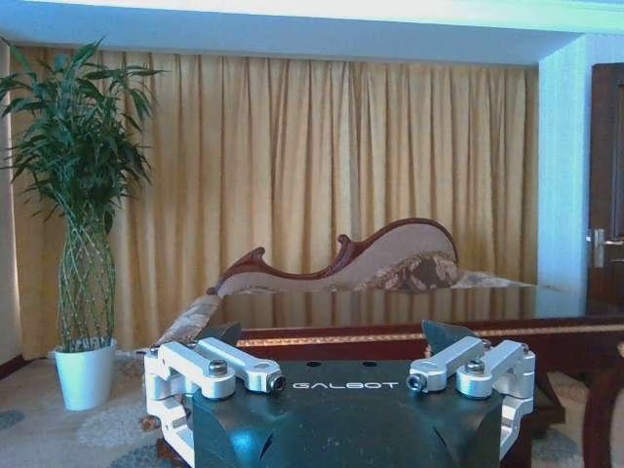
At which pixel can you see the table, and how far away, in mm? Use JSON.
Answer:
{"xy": [371, 336], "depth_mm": 967}

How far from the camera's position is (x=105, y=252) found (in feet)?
7.593

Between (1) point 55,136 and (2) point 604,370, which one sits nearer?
(2) point 604,370

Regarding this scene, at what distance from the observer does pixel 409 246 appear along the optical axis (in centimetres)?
256.2

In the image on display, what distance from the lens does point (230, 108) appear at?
2.974m

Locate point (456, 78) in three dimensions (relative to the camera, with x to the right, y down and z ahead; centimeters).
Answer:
(120.6, -135.2, 321.7)

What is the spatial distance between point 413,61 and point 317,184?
1.307 metres

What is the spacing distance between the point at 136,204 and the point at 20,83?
1.006 m

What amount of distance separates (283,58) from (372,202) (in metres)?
1.340

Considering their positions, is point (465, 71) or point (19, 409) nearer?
point (19, 409)

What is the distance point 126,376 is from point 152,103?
1.987 metres

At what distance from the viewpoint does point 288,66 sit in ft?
9.901

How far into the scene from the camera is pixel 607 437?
3.669 feet

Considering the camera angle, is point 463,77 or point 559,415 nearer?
point 559,415

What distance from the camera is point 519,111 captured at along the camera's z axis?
3.282 metres

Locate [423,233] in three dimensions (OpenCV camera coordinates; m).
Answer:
(0.746, -0.037, 2.606)

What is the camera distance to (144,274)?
291.2cm

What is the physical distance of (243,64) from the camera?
2972 millimetres
